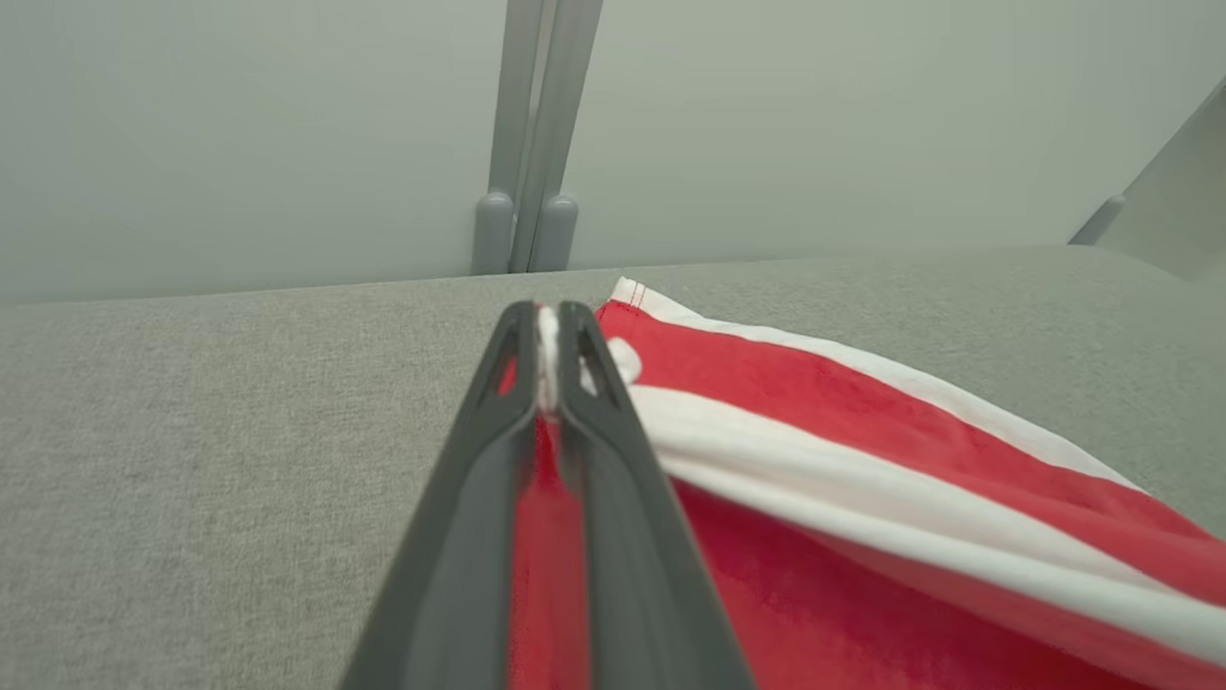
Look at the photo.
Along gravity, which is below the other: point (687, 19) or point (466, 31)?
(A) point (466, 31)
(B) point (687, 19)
A
